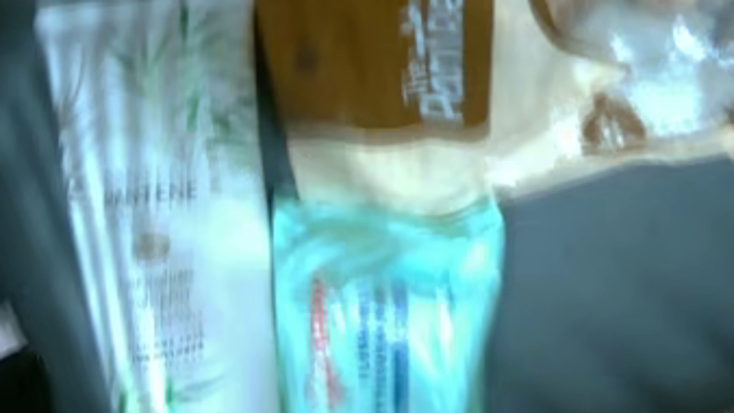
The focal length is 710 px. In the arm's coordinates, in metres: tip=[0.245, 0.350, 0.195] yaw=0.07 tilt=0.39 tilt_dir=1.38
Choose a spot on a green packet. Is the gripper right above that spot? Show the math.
Green packet: at (387, 279)
Going straight down, the gripper lands at: (369, 202)
Gap right in the picture ~ 0.007 m
Gap up in the picture ~ -0.028 m
Picture right, in the arm's axes = (cos(yaw), sin(yaw)) = (cos(0.07), sin(0.07)) = (0.998, 0.070)
Picture up, in the arm's axes = (-sin(yaw), cos(yaw)) = (-0.070, 0.998)
Move = gap right * picture right + gap up * picture up = 0.007 * (0.998, 0.070) + (-0.028) * (-0.070, 0.998) = (0.009, -0.027) m
Target = tip + move = (0.245, 0.350) + (0.009, -0.027) = (0.254, 0.323) m
Length of the move = sqrt(0.009**2 + (-0.027)**2) = 0.028 m
Lined up (within 0.02 m)? 0.028 >= 0.02, so no
